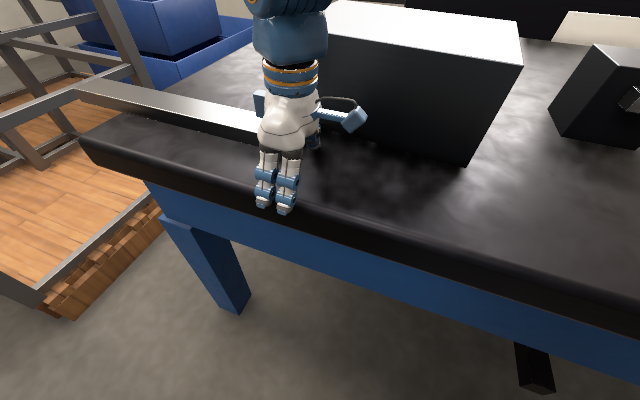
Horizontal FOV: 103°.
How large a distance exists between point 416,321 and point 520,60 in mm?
1026

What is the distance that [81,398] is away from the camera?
2.866ft

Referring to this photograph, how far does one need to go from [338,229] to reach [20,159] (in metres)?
1.99

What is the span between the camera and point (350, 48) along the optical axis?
379 mm

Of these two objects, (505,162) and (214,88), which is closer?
(505,162)

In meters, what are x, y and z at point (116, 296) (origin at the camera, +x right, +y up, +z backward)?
(-0.880, -0.417, -1.112)

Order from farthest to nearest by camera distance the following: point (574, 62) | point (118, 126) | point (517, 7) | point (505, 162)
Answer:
point (517, 7) > point (574, 62) > point (118, 126) > point (505, 162)

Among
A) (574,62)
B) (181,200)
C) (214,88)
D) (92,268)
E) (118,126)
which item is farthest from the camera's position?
(92,268)

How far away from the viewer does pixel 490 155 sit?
45.0cm

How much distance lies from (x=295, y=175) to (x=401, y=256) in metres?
0.18

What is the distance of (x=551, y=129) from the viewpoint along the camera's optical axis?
0.52m

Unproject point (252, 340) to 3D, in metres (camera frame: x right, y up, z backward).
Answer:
(-0.264, -0.551, -1.008)

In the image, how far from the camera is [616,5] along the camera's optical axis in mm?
826

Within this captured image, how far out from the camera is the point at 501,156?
449 millimetres

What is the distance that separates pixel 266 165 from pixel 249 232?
272mm

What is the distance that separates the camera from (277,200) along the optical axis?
1.079 feet

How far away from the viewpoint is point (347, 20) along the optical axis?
430 millimetres

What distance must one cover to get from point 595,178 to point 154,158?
28.26 inches

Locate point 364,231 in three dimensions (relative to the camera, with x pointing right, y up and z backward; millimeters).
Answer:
(60, -42, -346)

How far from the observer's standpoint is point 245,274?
119.6cm

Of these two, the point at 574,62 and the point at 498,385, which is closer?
the point at 574,62

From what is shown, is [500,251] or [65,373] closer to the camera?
[500,251]

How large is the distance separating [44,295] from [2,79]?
307.4cm
